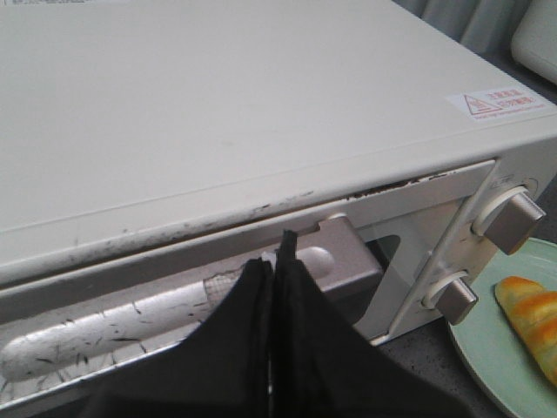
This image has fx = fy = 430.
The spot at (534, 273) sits 39 centimeters from the camera.
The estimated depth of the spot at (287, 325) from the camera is 9 centimeters.
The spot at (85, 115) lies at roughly 17 centimeters from the camera.
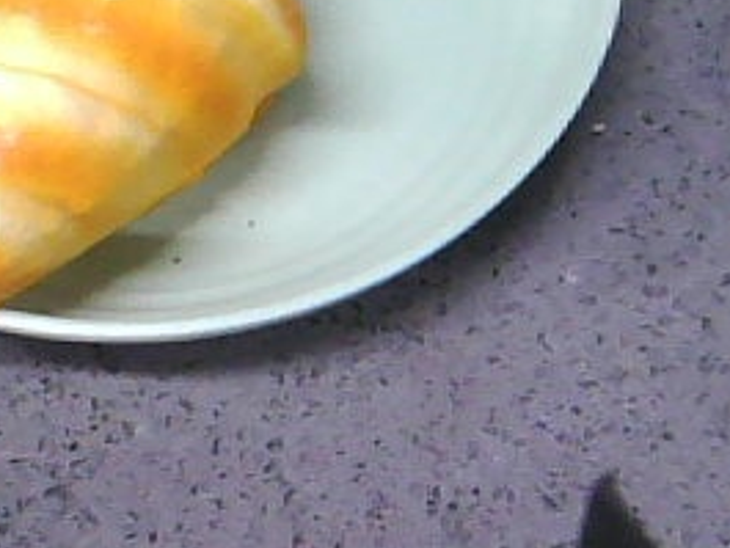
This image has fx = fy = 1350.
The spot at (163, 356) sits 27 centimeters from the camera.
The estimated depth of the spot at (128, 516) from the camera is 25 centimeters.
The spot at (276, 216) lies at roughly 28 centimeters from the camera.
